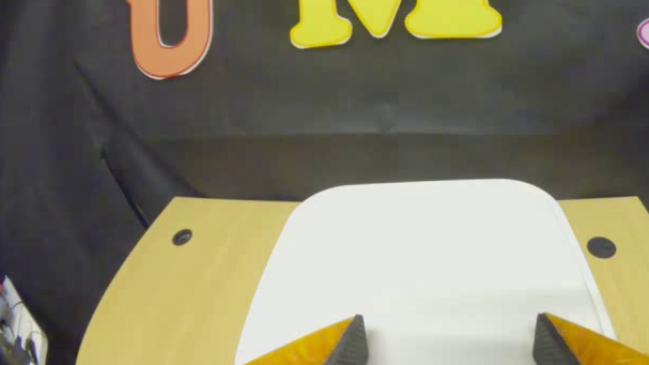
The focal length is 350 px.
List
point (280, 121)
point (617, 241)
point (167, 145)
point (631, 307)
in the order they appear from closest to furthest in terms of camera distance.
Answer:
point (631, 307), point (617, 241), point (280, 121), point (167, 145)

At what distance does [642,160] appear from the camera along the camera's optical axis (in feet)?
1.341

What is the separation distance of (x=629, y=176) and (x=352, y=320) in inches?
24.58

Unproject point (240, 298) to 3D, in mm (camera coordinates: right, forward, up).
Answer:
(-172, 588, -231)

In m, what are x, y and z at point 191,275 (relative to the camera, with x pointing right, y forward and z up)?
(-0.300, 0.664, -0.212)

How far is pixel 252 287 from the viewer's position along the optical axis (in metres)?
0.603

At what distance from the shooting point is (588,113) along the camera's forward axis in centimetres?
40.6

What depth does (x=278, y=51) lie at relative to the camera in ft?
1.877

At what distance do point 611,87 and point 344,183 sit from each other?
53.1 centimetres

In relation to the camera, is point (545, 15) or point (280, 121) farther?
point (280, 121)

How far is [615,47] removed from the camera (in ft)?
1.049

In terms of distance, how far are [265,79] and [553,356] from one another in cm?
62.6

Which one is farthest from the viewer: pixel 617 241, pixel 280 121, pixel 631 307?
pixel 280 121

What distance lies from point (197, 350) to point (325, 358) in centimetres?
52.4

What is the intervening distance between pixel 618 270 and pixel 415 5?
58.9 cm

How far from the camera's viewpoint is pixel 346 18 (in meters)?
0.492

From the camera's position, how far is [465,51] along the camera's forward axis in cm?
45.1

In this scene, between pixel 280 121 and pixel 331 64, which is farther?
pixel 280 121

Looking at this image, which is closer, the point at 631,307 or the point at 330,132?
the point at 631,307

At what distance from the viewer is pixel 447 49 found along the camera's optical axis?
462 mm

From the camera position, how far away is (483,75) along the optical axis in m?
0.459

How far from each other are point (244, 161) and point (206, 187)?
19.4 cm

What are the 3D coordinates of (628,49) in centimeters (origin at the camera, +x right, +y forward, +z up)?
(41.2, 30.9, 23.1)
